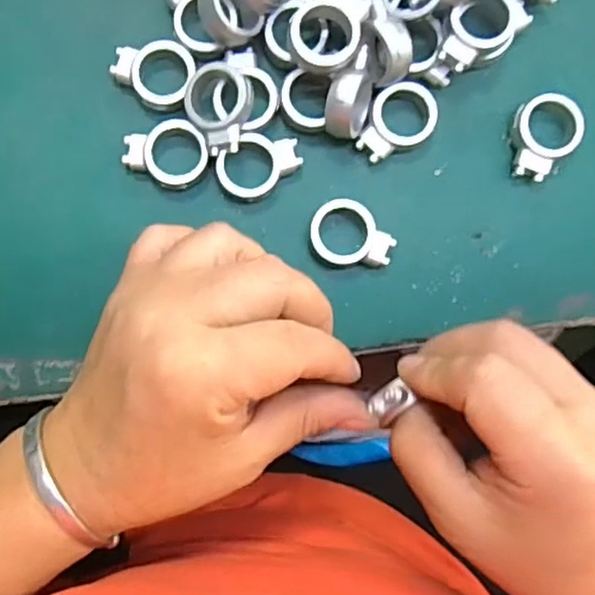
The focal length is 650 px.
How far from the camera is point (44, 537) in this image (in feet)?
0.704

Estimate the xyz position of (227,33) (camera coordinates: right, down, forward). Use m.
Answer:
(-0.028, -0.105, 0.252)

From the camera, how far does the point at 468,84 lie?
275 mm

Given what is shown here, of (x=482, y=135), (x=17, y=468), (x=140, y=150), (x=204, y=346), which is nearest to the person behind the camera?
(x=204, y=346)

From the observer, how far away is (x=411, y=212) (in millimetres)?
272

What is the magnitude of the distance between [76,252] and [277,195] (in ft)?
0.279

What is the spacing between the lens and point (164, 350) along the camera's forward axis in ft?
0.638

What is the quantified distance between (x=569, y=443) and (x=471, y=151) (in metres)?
0.126

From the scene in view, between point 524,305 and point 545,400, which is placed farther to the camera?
point 524,305

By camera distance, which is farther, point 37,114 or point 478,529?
point 37,114

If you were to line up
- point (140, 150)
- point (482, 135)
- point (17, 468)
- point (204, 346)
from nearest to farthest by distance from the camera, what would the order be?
1. point (204, 346)
2. point (17, 468)
3. point (140, 150)
4. point (482, 135)

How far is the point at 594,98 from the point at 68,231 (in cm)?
22.4

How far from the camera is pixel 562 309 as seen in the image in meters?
0.277

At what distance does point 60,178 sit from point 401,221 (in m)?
0.141

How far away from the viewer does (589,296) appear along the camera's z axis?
28.0cm

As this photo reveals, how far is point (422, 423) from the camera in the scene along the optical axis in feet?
0.803

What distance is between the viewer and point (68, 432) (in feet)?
0.715

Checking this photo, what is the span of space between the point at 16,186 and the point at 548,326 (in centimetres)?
22.4

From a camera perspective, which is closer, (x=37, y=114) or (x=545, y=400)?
(x=545, y=400)

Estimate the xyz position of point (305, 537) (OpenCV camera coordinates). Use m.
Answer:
(0.003, 0.115, 0.318)

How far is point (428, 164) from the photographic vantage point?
0.272 metres

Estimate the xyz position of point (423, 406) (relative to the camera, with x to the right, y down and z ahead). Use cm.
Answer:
(4.6, 4.0, 24.6)

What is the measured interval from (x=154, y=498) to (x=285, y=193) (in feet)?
0.424
